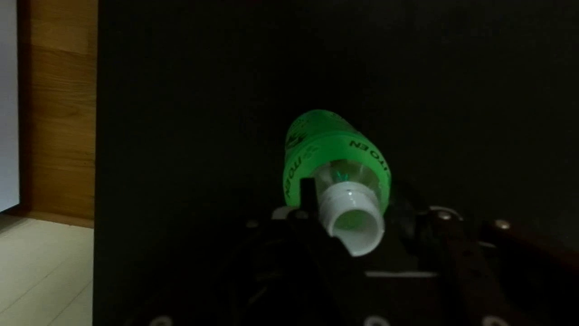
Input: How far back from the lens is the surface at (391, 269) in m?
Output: 0.386
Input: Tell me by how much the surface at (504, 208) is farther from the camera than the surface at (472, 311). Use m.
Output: 0.290
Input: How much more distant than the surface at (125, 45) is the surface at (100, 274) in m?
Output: 0.069
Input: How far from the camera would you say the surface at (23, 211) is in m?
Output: 0.849
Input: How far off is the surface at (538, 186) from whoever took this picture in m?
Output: 0.354
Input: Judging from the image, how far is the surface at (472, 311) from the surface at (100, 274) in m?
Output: 0.426
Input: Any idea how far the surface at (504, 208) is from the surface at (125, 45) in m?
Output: 0.427
